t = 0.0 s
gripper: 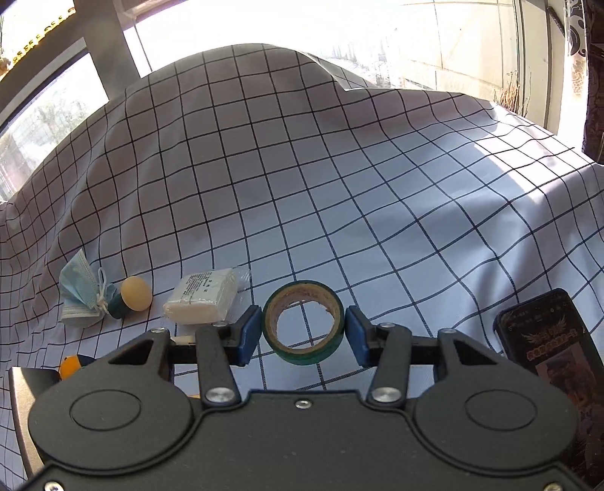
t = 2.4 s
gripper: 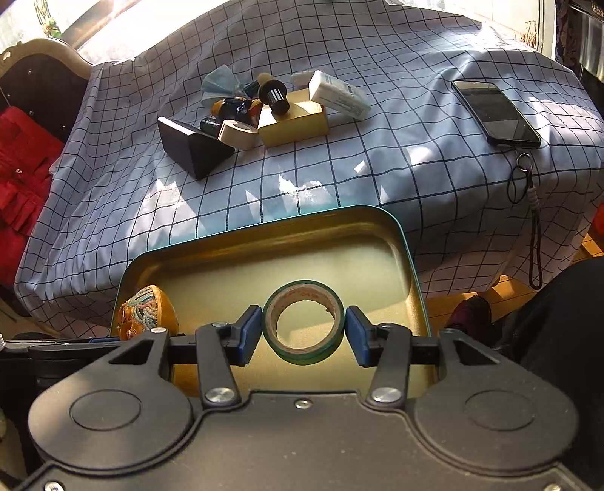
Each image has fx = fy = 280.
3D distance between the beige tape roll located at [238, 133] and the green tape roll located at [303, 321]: 9.2 inches
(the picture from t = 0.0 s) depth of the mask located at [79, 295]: 9.9 inches
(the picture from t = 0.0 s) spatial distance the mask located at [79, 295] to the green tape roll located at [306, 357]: 11.6 inches
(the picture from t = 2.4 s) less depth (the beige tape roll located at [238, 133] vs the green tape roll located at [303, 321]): the green tape roll
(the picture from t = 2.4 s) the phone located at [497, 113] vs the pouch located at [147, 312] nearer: the pouch
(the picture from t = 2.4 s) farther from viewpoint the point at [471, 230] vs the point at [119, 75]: the point at [119, 75]
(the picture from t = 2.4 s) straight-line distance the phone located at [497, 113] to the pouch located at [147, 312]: 16.4 inches
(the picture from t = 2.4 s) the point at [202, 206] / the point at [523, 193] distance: 14.5 inches
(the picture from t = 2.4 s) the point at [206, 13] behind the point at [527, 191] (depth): 8.9 inches
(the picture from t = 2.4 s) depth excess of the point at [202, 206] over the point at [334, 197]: 1.7 inches
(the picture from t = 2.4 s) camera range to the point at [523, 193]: 9.2 inches
